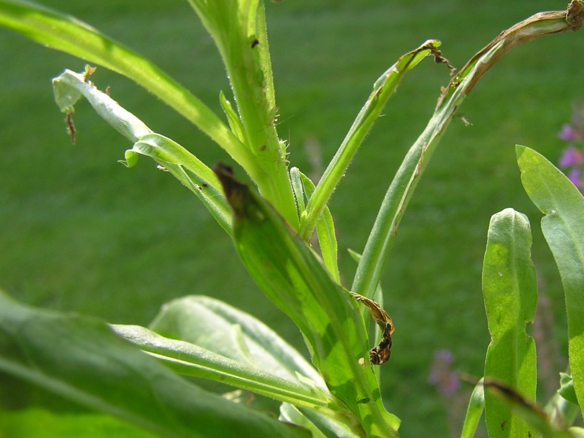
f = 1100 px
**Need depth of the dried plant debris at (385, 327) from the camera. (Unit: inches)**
Around 9.0 in

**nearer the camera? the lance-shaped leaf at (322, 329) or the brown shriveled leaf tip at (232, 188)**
The brown shriveled leaf tip

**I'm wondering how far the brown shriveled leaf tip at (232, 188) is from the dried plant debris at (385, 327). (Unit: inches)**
Around 2.3 in

